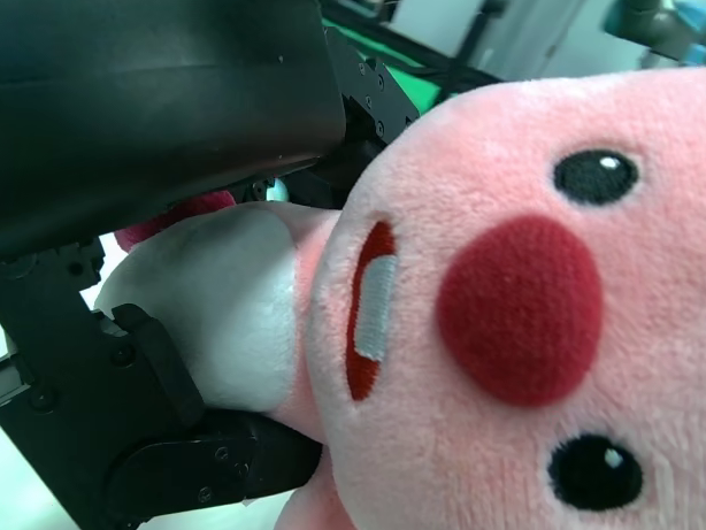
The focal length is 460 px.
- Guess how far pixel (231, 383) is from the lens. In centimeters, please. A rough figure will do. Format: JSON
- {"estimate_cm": 9}
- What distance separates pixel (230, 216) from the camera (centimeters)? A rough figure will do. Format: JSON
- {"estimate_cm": 10}
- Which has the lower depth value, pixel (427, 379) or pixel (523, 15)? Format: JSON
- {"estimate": "pixel (427, 379)"}
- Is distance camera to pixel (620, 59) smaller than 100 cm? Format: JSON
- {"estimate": false}
